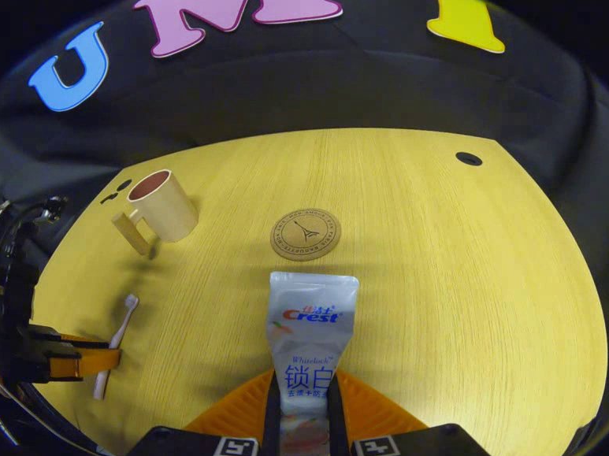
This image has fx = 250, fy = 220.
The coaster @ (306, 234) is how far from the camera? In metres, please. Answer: Its depth is about 0.312 m.
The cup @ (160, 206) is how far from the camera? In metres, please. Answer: Its depth is about 0.298 m.
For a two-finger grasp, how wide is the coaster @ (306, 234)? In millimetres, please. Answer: About 85 mm.
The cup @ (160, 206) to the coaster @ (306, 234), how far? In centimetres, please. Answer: Around 20.4 cm, point to point.
